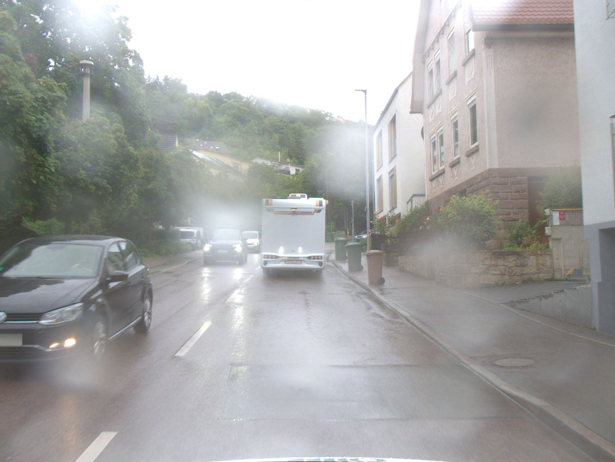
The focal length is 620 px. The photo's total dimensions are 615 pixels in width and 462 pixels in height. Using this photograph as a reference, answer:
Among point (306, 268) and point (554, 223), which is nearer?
point (554, 223)

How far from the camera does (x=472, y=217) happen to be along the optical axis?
1570cm

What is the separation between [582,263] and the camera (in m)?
15.3

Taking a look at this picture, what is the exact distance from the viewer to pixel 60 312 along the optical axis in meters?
7.08

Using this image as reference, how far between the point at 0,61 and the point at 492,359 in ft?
29.7

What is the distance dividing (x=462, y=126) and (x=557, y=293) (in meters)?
10.4

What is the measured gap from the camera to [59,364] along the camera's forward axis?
7032 millimetres

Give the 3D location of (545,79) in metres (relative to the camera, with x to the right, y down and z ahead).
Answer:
(7.21, -4.38, 18.80)

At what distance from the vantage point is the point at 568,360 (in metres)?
7.03

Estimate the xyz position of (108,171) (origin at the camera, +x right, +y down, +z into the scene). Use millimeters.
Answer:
(-6486, -1851, 20173)

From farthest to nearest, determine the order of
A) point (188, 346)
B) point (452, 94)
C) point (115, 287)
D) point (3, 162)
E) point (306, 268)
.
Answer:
point (452, 94), point (306, 268), point (3, 162), point (188, 346), point (115, 287)

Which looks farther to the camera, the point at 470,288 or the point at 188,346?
the point at 470,288

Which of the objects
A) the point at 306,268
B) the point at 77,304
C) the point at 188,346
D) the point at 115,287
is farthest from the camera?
the point at 306,268

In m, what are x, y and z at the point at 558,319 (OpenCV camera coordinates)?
(4.44, 1.50, 11.01)

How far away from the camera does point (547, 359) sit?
715 cm

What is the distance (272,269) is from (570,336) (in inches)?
518

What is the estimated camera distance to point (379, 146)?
44.0 m

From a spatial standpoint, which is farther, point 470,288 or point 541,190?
point 541,190

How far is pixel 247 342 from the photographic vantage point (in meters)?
8.86

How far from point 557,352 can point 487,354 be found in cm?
82

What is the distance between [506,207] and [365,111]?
1388 cm

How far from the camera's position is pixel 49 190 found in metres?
17.2

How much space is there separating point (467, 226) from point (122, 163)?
11706 millimetres
